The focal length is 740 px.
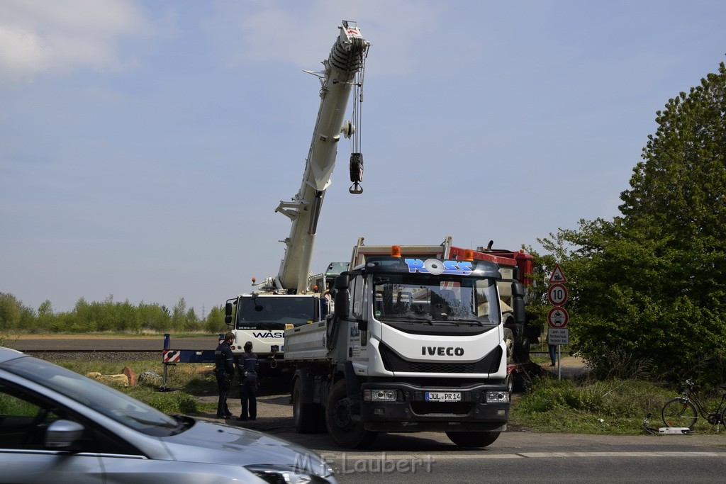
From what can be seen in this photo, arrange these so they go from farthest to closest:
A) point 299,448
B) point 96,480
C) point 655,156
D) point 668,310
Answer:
point 655,156, point 668,310, point 299,448, point 96,480

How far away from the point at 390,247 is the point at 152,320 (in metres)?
49.6

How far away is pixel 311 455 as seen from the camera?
4.93 metres

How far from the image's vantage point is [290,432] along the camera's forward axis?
1258 centimetres

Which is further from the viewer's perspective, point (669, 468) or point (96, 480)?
point (669, 468)

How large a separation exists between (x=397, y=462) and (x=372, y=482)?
51.5 inches

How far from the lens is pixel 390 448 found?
10617 millimetres

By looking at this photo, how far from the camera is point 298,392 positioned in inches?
497

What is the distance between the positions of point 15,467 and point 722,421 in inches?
486

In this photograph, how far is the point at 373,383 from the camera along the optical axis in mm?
9688

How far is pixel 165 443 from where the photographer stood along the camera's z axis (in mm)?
4297

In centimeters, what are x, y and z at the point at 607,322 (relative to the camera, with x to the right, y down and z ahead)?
(578, 189, 1742)

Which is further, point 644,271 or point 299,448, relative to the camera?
point 644,271

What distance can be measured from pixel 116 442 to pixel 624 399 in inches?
491

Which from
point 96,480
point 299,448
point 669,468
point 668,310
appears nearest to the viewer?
point 96,480

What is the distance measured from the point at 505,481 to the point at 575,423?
6.08m

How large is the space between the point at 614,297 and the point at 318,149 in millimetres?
8198

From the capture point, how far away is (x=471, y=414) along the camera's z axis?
32.4 ft

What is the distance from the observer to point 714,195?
68.8 feet

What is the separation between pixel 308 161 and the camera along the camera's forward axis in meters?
19.8

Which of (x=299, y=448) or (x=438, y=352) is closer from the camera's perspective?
(x=299, y=448)

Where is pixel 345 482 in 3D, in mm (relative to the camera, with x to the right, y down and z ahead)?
(-185, 2566, 7863)

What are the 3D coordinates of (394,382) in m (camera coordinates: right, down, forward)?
(0.42, 1.87, 9.80)
